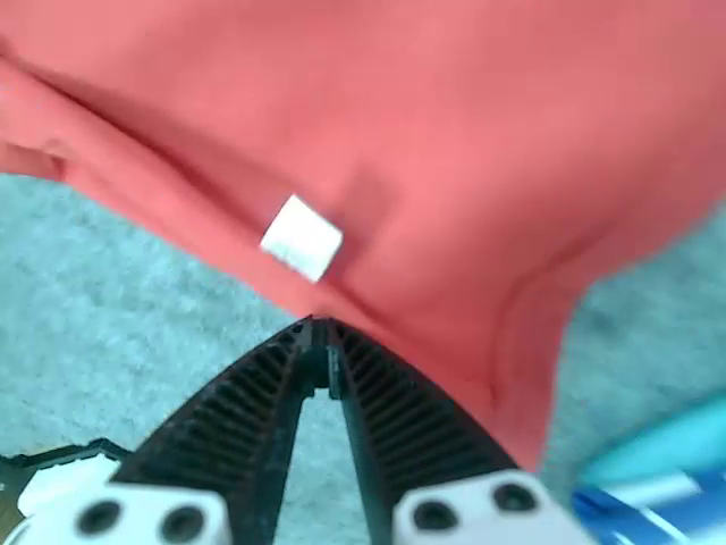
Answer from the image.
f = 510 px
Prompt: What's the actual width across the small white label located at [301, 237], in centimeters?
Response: The small white label located at [301, 237] is roughly 1.9 cm across.

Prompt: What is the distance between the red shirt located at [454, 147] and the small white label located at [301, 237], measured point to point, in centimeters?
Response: A straight line from the red shirt located at [454, 147] to the small white label located at [301, 237] would be 4.6 cm long.

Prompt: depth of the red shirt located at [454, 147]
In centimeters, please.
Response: Seen from the camera, the red shirt located at [454, 147] lies at a depth of 12.2 cm.

